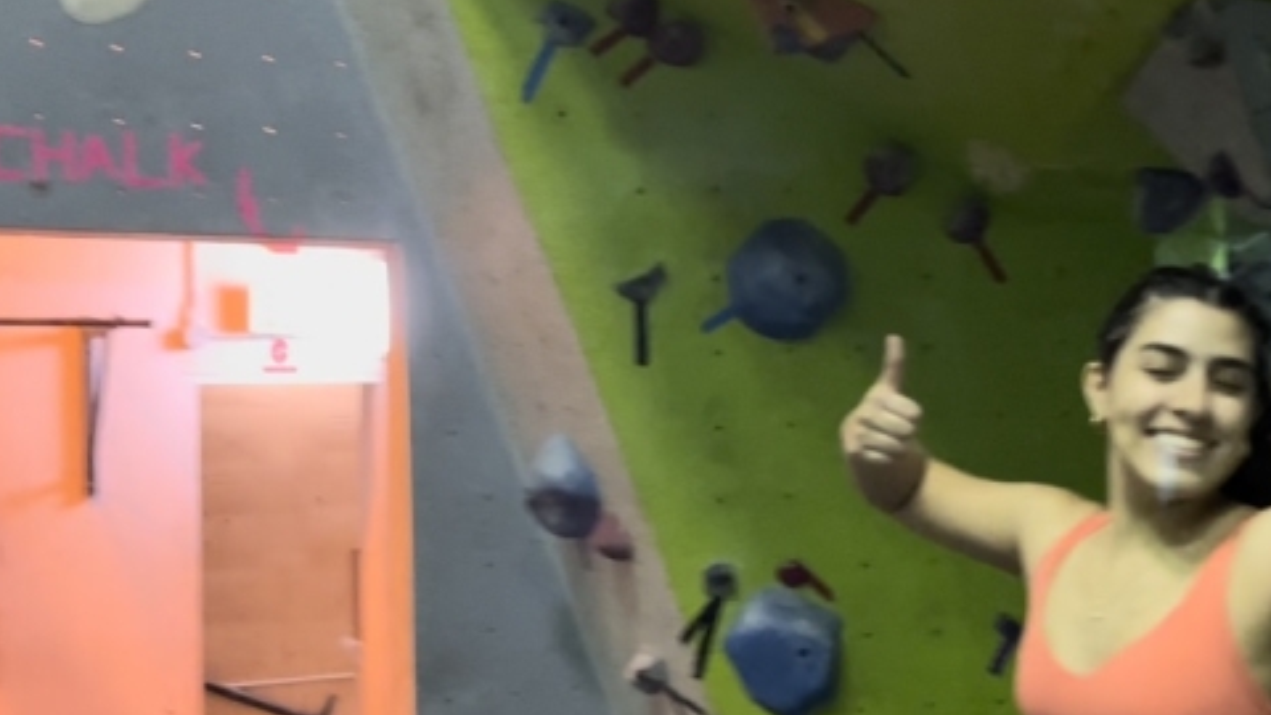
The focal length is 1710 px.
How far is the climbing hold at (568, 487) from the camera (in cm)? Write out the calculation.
Opposite edges: (562, 435), (562, 538)
Real span ≈ 14.7 cm
Apparent span = 538 − 435 = 103 px
Depth = focal length × real span ÷ apparent span = 1710 × 14.7 ÷ 103 = 244.0 cm
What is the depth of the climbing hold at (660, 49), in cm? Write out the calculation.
Opposite edges: (619, 79), (704, 52)
Real span ≈ 12.8 cm
Apparent span = √((704 − 619)² + (79 − 52)²) = 89 px
Depth = focal length × real span ÷ apparent span = 1710 × 12.8 ÷ 89 = 245.9 cm
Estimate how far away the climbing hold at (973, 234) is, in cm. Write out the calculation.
Opposite edges: (975, 188), (997, 282)
Real span ≈ 14.7 cm
Apparent span = √((997 − 975)² + (282 − 188)²) = 97 px
Depth = focal length × real span ÷ apparent span = 1710 × 14.7 ÷ 97 = 259.1 cm
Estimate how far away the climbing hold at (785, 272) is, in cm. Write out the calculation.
Opposite edges: (703, 329), (840, 250)
Real span ≈ 22.9 cm
Apparent span = √((840 − 703)² + (329 − 250)²) = 158 px
Depth = focal length × real span ÷ apparent span = 1710 × 22.9 ÷ 158 = 247.8 cm
